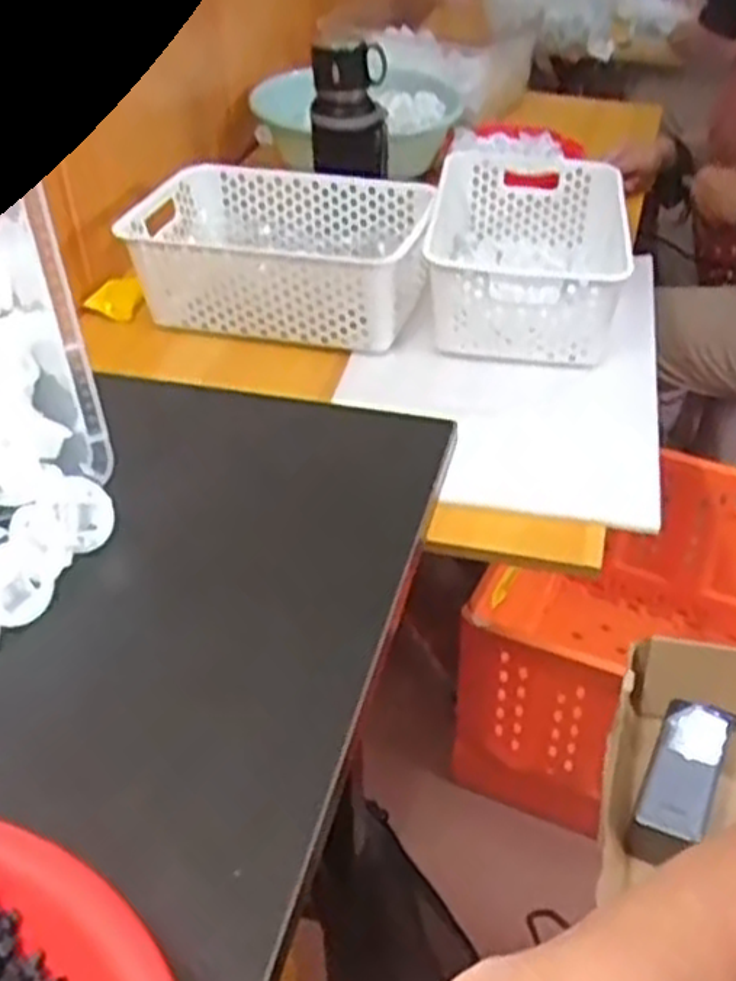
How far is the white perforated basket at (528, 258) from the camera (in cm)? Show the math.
Edge pixels: (528, 156), (528, 364)
True size ≈ 23.9 cm
Size in pixels = 364 - 156 = 208 px
Focal length ≈ 970 px
Distance from the camera = focal length × true size / size in pixels = 970 × 23.9 / 208 = 111.5 cm
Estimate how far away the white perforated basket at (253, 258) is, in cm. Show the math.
Edge pixels: (111, 231), (424, 260)
True size ≈ 35.2 cm
Size in pixels = √((424 - 111)² + (260 - 231)²) = 314 px
Distance from the camera = focal length × true size / size in pixels = 970 × 35.2 / 314 = 108.7 cm
